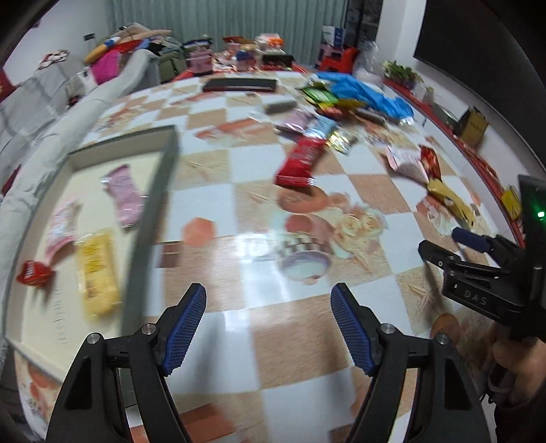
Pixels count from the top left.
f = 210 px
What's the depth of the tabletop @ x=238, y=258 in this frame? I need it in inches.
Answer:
About 6.5 inches.
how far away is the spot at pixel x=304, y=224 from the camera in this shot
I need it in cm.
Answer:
About 18.4 centimeters.
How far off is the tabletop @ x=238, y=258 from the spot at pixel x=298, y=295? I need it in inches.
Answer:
About 2.2 inches.
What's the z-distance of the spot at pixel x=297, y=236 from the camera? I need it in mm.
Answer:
About 177 millimeters.
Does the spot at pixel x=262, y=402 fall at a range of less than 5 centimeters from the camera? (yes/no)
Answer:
No.
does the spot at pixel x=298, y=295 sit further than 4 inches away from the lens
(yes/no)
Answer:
Yes.
